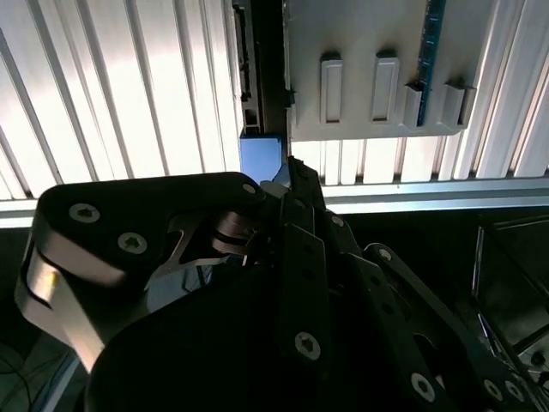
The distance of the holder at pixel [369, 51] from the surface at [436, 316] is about 24.7 centimeters.
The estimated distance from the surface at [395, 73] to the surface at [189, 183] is 24.8 centimeters.
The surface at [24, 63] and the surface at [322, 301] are 34.9 centimeters apart.
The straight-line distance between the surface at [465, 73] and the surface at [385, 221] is 105.0 centimeters.
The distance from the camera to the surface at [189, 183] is 10.0 centimeters.
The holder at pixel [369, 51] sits 28.2 centimeters from the camera.
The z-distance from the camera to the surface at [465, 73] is 29.5 centimeters.
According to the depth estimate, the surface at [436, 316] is 9.7 centimeters from the camera.
